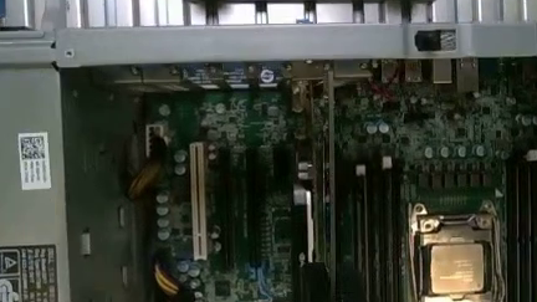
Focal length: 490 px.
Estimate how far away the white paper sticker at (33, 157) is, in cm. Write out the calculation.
Actual size ~ 2.5 cm
Opposite edges: (32, 134), (36, 189)
Apparent size = sqrt((36 - 32)**2 + (189 - 134)**2) = 55 px
Distance from the camera = focal length * actual size / apparent size = 490 * 2.5 / 55 = 22.3 cm
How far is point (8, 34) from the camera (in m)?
0.217
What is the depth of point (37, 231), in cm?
21.9
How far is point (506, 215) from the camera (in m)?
0.391
